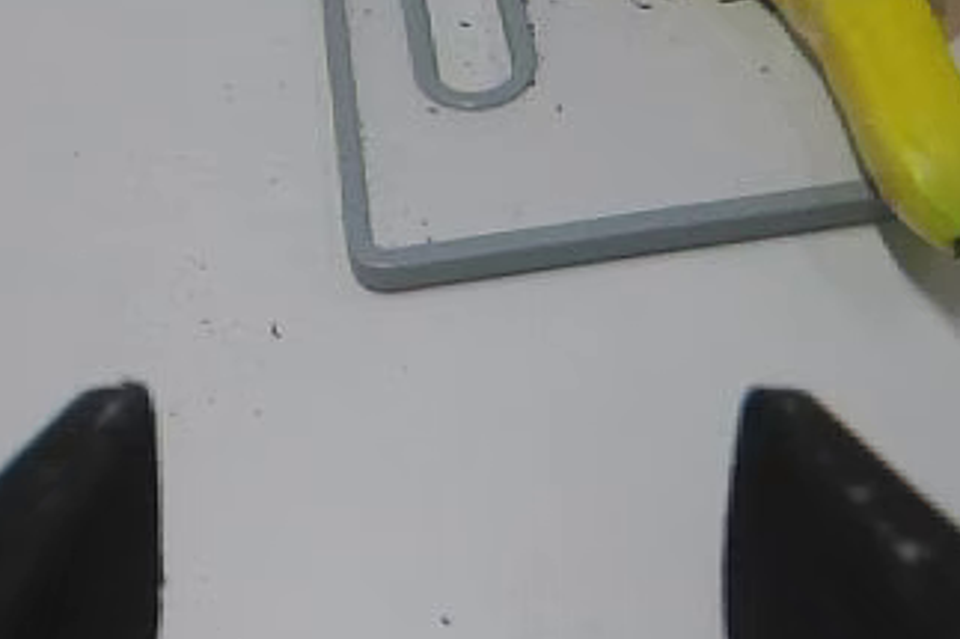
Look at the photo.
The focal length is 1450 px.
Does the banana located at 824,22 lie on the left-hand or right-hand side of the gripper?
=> right
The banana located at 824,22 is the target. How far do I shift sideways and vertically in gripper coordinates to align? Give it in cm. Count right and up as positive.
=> [11.9, -5.8]
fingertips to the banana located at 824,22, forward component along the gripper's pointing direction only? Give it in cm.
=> 32.2
